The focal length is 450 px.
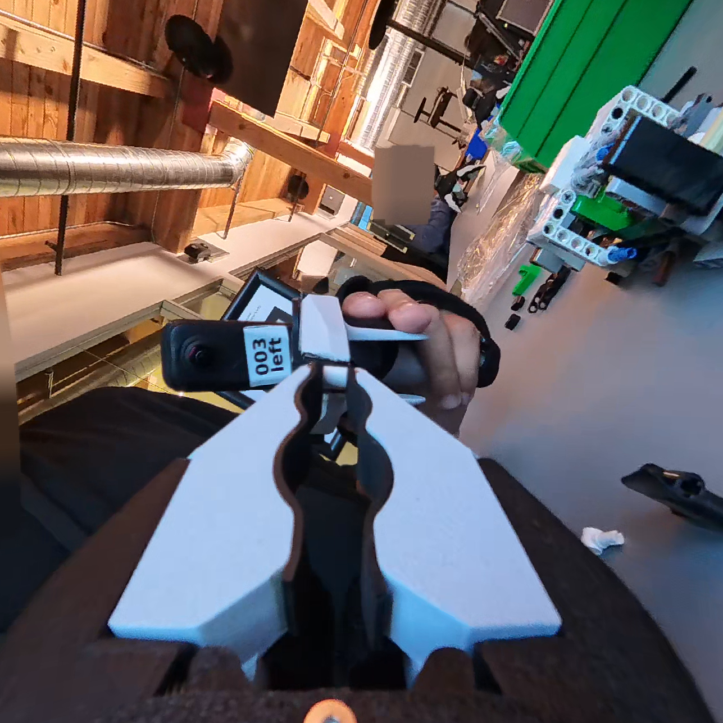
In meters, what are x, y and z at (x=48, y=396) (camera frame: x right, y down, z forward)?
(-2.228, 0.278, 3.094)

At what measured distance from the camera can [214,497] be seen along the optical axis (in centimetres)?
8.1

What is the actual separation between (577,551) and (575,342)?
24.9 cm

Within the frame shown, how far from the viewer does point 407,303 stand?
0.709 ft

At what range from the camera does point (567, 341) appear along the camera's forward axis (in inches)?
12.19

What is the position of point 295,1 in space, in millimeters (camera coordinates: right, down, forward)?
(-495, -2550, 3640)

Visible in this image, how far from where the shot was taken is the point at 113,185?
2.770m

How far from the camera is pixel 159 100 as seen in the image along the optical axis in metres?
3.891

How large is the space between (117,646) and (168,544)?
0.017m

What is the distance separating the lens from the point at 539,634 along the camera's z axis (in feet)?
0.196

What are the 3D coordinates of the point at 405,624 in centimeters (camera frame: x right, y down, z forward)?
(0.7, 4.1, 6.5)

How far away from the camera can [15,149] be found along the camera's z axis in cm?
212.2

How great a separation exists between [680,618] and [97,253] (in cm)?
434.6

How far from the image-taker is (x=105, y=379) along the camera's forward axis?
3.428m

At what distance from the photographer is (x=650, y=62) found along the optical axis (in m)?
0.466

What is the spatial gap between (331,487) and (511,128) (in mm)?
394

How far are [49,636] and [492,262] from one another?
594mm
